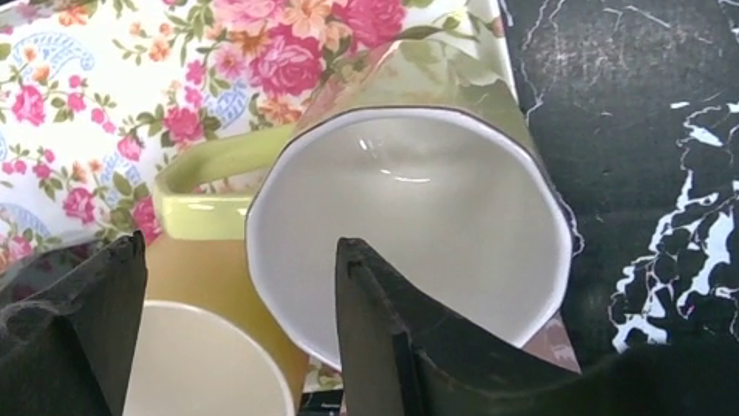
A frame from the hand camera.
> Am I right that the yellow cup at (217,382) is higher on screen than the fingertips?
no
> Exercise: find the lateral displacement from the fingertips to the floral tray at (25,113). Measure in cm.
left: 10.6
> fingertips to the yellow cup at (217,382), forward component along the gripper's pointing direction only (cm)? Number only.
0.7
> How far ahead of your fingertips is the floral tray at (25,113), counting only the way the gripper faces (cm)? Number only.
14.3
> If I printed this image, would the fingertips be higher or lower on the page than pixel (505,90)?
lower
